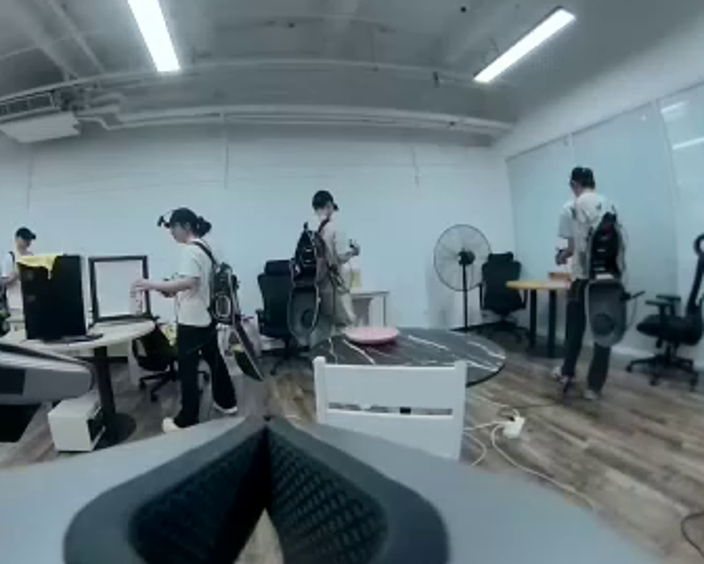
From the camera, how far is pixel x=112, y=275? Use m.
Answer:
Pixel x=112, y=275 sits about 1.731 meters away.
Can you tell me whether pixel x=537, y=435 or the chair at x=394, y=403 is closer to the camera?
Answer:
The chair at x=394, y=403, by the look of it.
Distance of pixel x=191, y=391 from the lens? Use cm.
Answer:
It's about 180.4 centimeters away.
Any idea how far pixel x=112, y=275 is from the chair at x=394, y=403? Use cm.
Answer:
About 198.7 centimeters, straight-line.
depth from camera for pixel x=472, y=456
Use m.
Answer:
The depth is 1.671 meters.
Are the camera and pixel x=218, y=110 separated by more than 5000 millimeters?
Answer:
no
